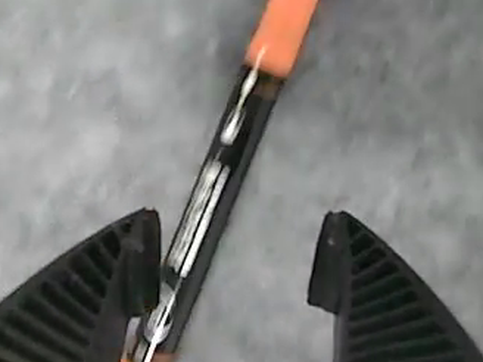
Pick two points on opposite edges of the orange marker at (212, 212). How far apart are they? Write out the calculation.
True size ≈ 1.0 cm
Endpoints: (187, 202), (228, 219)
Size in the image = √((228 - 187)² + (219 - 202)²) = 44 px
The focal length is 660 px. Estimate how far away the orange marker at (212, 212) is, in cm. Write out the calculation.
Distance from the camera = focal length · true size / size in the image = 660 · 1.0 / 44 = 15.0 cm
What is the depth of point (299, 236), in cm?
15.8
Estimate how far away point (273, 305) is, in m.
0.16
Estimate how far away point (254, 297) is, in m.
0.16
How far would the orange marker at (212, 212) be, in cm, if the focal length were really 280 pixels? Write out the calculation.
Distance from the camera = focal length · true size / size in the image = 280 · 1.0 / 44 = 6.4 cm
